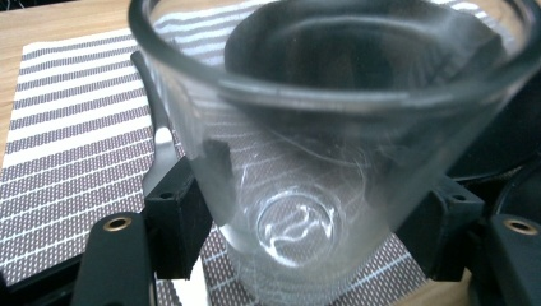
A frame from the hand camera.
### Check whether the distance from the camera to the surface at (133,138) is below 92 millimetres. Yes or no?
No

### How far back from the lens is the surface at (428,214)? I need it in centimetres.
Approximately 7.1 centimetres

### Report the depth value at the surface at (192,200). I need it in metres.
Approximately 0.075 metres

